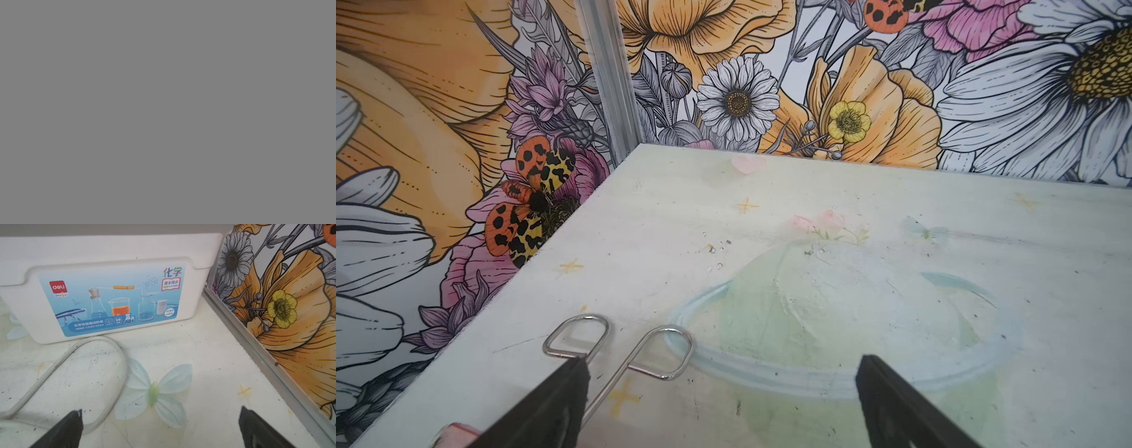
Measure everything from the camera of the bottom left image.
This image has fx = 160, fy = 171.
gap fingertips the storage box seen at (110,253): 16.2 cm
